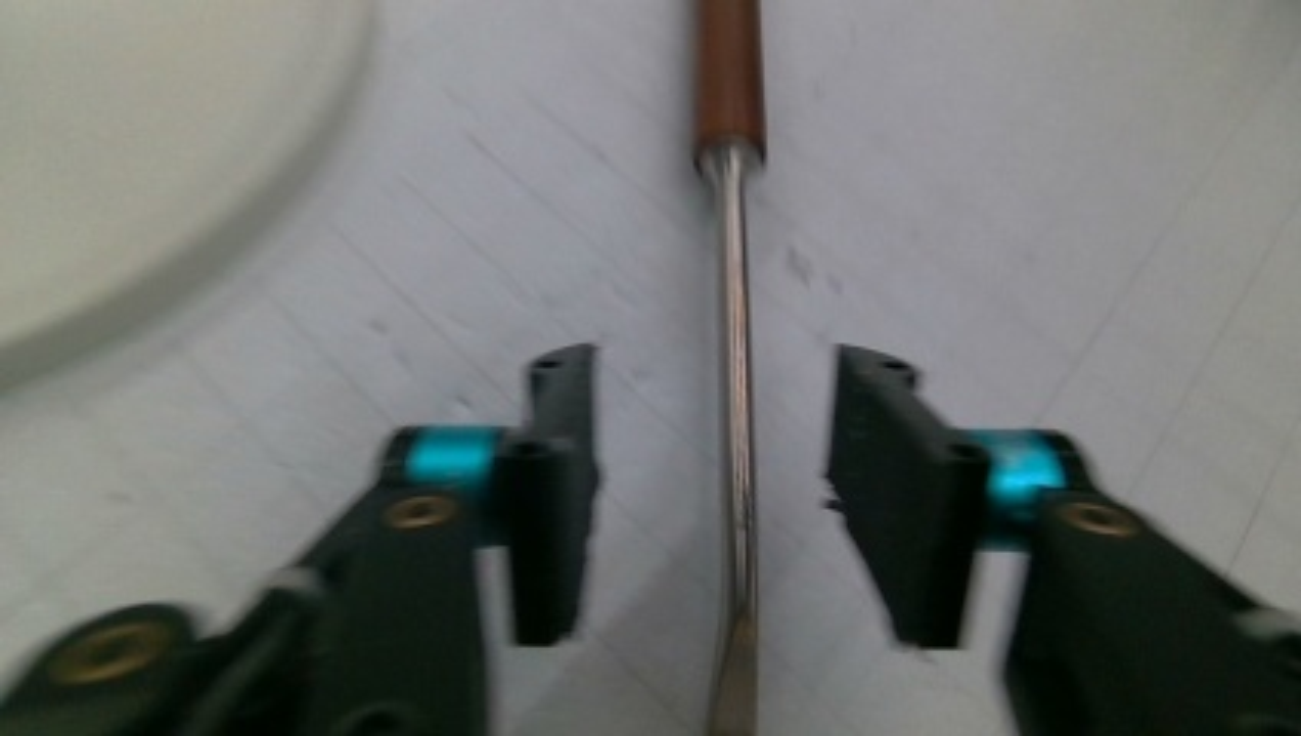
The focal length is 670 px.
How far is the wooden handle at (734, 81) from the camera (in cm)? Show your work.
Real size ≈ 1.6 cm
Edges: (698, 81), (762, 81)
Apparent size = 762 − 698 = 64 px
Depth = focal length × real size ÷ apparent size = 670 × 1.6 ÷ 64 = 16.8 cm
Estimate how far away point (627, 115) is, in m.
0.172
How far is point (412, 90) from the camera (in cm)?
16.7
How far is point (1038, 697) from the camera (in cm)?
6.6
